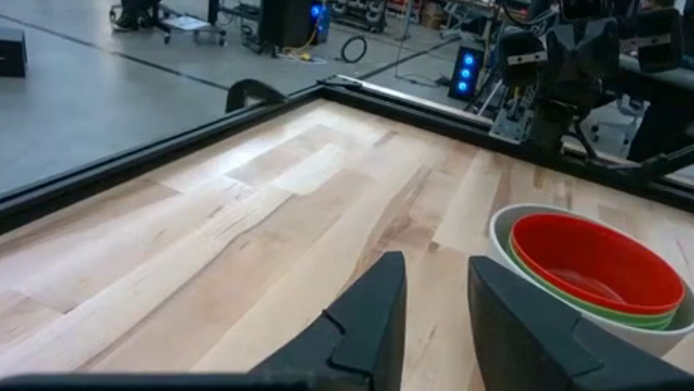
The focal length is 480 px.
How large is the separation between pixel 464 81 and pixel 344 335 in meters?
3.508

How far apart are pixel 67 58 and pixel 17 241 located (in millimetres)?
3282

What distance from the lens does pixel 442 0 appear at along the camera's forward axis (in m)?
3.967

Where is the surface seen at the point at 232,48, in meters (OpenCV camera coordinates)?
(-0.901, -1.166, 3.922)

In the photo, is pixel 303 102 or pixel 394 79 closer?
pixel 303 102

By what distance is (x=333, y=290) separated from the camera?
1.283 feet

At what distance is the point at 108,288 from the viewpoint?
354 mm

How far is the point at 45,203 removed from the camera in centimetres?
42.5

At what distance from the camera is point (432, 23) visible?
436.0 cm

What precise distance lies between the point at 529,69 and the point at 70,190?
51.7cm

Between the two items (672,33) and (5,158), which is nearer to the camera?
(672,33)

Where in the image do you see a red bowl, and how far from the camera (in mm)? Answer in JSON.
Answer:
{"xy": [597, 263], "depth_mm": 374}

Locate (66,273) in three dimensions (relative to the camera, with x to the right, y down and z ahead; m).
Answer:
(-0.196, 0.055, 0.359)

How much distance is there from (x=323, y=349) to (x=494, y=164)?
2.258ft

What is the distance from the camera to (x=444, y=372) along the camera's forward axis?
1.081 ft

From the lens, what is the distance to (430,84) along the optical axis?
356.3 cm

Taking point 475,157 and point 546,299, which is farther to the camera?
point 475,157

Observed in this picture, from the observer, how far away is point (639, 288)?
1.132 ft
